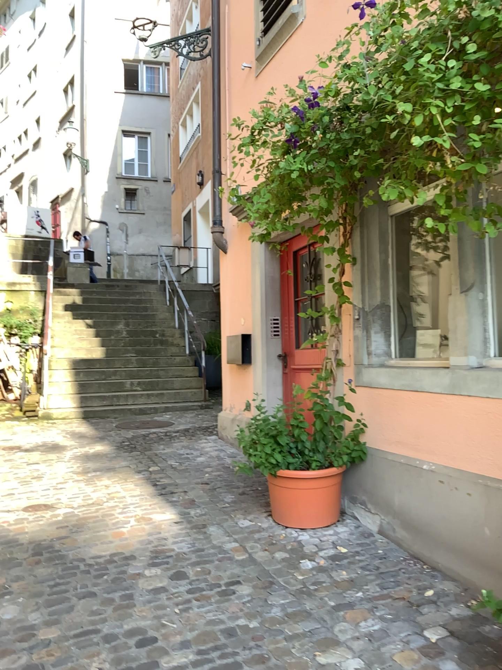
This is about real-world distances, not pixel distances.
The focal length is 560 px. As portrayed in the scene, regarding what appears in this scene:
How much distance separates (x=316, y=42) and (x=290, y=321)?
2.17m

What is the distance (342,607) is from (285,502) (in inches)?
37.6

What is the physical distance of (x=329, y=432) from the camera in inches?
136

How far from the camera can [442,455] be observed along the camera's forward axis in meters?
2.82

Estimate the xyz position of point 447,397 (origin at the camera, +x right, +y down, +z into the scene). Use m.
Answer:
(0.97, 0.32, 2.79)

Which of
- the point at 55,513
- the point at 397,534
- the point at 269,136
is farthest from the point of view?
the point at 55,513

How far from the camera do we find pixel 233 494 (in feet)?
12.9

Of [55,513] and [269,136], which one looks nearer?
[269,136]

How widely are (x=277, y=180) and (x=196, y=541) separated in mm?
2169

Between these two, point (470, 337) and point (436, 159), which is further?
point (470, 337)

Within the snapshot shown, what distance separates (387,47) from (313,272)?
7.68ft

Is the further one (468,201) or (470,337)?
(470,337)

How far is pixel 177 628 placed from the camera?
2.30 metres

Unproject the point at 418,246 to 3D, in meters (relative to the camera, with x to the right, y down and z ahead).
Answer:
(1.10, -0.58, 3.70)

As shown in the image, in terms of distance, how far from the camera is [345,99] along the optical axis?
2.96m

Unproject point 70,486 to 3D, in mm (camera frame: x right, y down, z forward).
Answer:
(-1315, 1113, 4039)

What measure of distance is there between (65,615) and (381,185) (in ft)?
7.59

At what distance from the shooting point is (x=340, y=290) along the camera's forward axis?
3.58 meters

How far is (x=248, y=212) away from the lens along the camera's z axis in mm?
3289

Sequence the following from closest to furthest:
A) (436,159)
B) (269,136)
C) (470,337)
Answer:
(436,159) < (470,337) < (269,136)

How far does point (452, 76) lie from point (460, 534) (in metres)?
1.99

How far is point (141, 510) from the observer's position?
3617mm

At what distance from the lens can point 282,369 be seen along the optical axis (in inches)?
193
